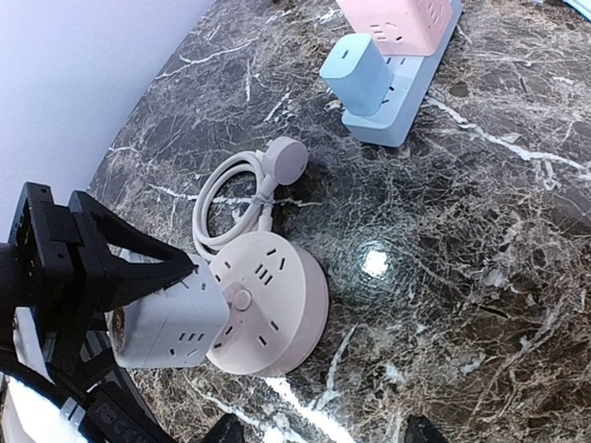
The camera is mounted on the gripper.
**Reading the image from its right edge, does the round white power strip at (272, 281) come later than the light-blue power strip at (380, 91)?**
yes

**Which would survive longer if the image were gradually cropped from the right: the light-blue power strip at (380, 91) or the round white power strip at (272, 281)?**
the round white power strip

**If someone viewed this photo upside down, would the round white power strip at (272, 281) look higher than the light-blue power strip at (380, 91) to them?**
yes

